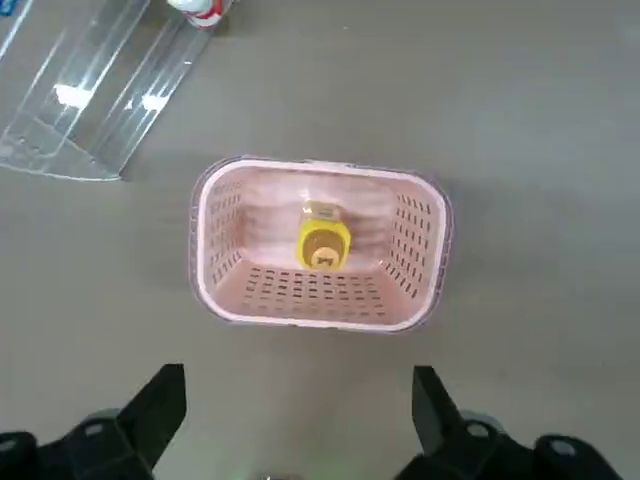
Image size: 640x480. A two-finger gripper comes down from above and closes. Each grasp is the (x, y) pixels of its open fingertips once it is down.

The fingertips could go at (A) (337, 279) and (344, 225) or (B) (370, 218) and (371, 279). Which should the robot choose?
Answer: A

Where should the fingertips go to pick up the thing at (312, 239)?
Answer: [[290, 252], [361, 246]]

